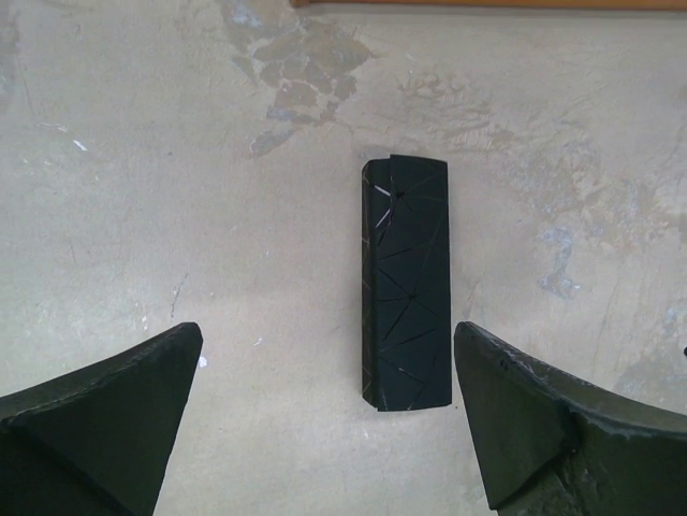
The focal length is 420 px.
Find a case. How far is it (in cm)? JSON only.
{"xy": [405, 285], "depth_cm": 26.1}
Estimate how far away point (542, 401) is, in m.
0.083
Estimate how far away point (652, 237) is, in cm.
34.9
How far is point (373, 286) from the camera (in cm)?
26.0
